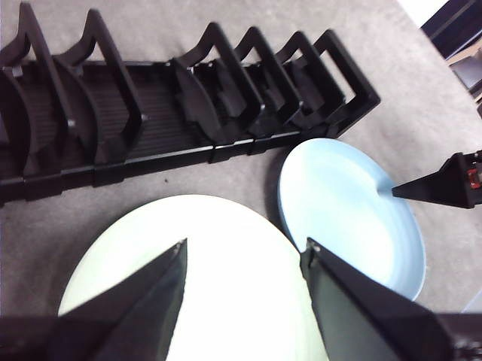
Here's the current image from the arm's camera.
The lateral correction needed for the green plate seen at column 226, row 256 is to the left.
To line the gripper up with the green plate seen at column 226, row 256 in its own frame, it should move 1.8 centimetres to the left and 9.6 centimetres down.
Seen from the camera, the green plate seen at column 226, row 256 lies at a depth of 30.0 centimetres.
